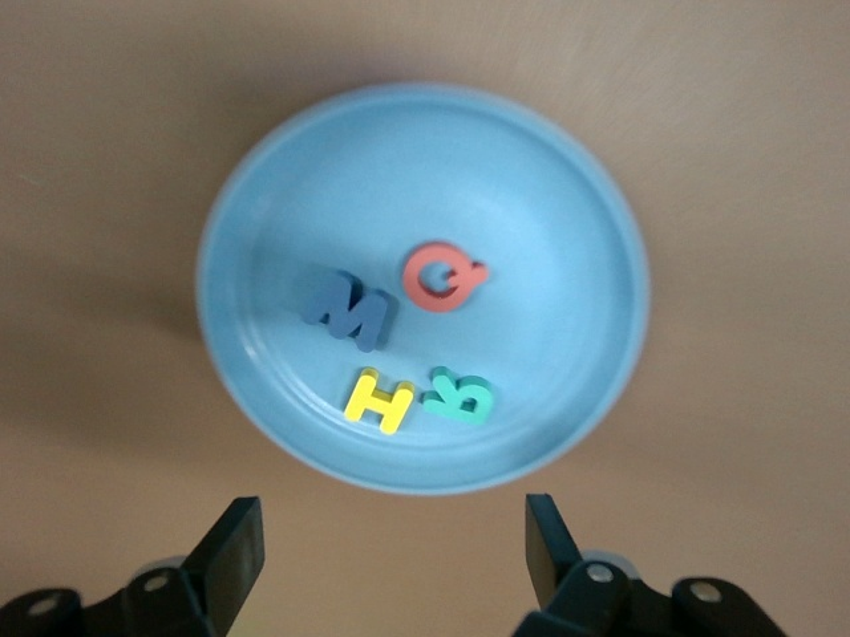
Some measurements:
width of the blue plate at pixel x=558, y=199 in inches? Round it. Answer in JSON.
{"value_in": 8}

